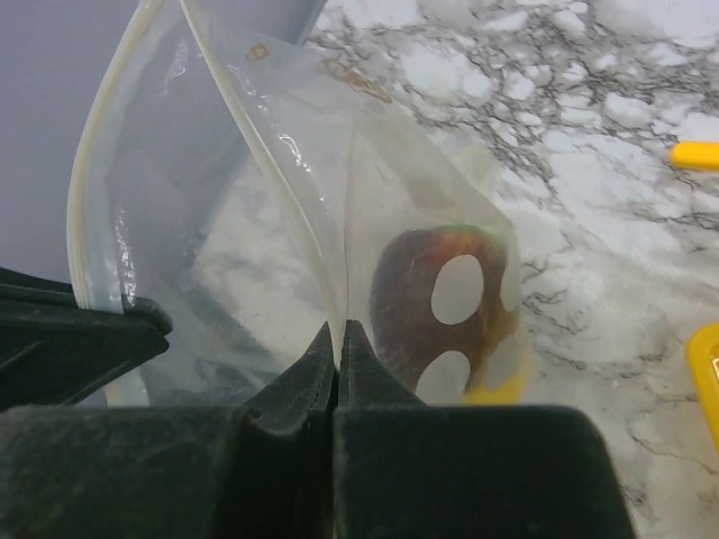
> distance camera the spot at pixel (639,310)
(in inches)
Roughly 13 inches.
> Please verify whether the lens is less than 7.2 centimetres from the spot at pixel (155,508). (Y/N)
Y
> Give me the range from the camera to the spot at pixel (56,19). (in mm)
That's 415 millimetres.
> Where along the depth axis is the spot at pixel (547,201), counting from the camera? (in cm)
It's 37 centimetres away.
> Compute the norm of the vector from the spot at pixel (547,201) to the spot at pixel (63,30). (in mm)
Close to 481 millimetres.
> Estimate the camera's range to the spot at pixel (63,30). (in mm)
Around 422 millimetres.
